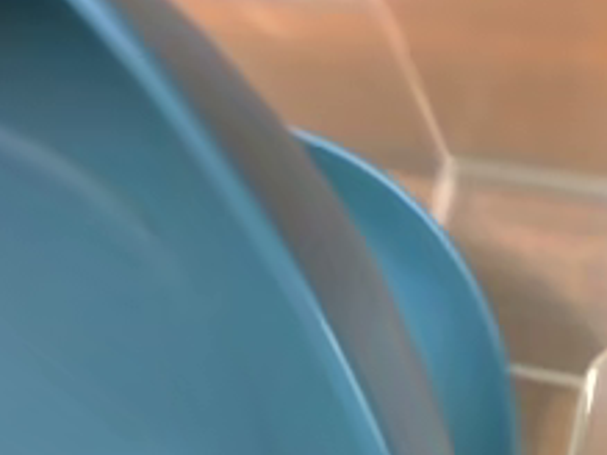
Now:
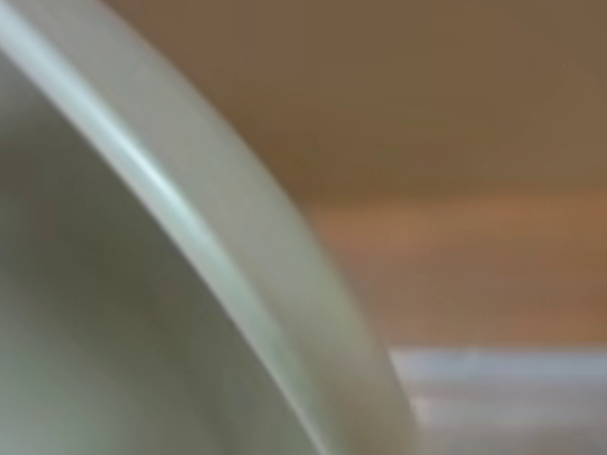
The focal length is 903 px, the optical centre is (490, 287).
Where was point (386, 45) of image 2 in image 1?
out of view
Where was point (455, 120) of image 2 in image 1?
out of view
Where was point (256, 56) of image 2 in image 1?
out of view
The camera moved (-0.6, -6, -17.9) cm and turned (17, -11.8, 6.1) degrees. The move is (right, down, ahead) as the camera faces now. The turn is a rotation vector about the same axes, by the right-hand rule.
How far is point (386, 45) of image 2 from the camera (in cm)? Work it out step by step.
In image 1: out of view, so can't triangulate
Depth ~ 55.7 cm
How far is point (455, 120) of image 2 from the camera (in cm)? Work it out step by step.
In image 1: out of view, so can't triangulate
Depth ~ 60.6 cm
